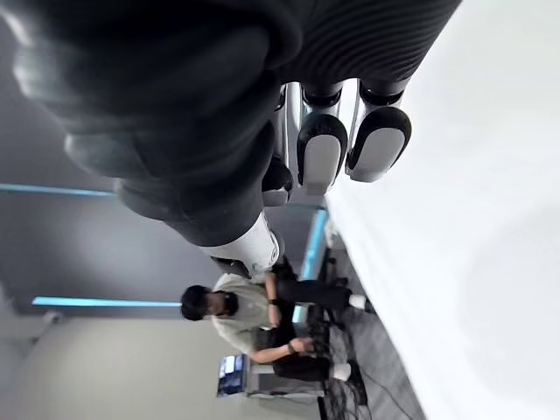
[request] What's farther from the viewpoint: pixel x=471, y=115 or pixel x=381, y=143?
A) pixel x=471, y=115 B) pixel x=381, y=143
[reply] A
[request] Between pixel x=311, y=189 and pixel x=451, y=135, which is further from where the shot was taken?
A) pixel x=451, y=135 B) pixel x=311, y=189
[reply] A
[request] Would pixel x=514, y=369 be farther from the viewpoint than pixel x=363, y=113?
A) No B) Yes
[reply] B
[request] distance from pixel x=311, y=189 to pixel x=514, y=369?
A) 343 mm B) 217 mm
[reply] B
